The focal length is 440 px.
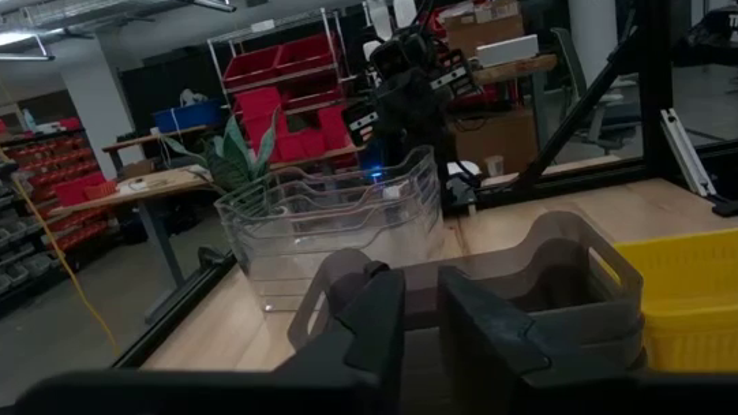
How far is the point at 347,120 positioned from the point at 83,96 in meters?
5.311

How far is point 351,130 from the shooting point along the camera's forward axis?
24.10 inches

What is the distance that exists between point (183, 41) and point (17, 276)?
8.929ft

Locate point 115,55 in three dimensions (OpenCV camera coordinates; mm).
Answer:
(-2706, -1625, 4820)

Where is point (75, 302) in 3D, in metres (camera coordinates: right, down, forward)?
(-2.174, 0.705, 3.336)

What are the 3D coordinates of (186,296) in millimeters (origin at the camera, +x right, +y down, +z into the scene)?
(-269, 132, 660)

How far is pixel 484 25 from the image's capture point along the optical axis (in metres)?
2.461

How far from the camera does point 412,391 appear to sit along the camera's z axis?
24.2 cm

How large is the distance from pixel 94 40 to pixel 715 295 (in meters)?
5.738

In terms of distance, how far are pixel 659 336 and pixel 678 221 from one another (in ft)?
1.210

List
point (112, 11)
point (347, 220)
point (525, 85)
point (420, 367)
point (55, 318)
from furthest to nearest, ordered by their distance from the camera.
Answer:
1. point (112, 11)
2. point (55, 318)
3. point (525, 85)
4. point (347, 220)
5. point (420, 367)

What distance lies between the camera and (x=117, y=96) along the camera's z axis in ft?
15.906

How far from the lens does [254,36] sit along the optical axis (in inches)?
184.80

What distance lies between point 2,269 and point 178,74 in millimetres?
2417

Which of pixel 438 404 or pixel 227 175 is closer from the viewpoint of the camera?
pixel 438 404

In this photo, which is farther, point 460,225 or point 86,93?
point 86,93

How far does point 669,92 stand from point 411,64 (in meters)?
0.428

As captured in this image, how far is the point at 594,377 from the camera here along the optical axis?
0.184 ft

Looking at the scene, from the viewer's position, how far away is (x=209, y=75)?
4.777 meters

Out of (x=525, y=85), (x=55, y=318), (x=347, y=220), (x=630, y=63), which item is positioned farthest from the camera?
(x=55, y=318)

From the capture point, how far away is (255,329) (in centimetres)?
54.3

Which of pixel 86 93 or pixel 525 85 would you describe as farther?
pixel 86 93

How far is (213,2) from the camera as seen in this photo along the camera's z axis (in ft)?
15.385
